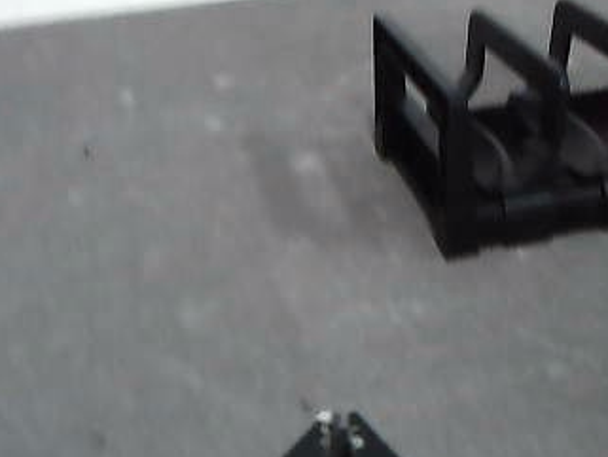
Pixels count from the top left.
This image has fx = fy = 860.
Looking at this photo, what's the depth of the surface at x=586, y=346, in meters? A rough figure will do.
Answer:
Relative to the camera, the surface at x=586, y=346 sits at a depth of 0.33 m.
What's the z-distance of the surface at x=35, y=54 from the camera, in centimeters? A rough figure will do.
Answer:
From where the picture was taken, the surface at x=35, y=54 is about 65 cm away.
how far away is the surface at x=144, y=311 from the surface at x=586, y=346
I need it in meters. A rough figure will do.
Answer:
The segment joining the surface at x=586, y=346 and the surface at x=144, y=311 has a length of 0.18 m.
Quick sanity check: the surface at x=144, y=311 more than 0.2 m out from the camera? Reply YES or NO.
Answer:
YES.
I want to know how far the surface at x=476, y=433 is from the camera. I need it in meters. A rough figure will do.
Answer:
The surface at x=476, y=433 sits 0.29 m from the camera.
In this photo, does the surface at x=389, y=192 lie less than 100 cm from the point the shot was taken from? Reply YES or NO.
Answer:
YES.
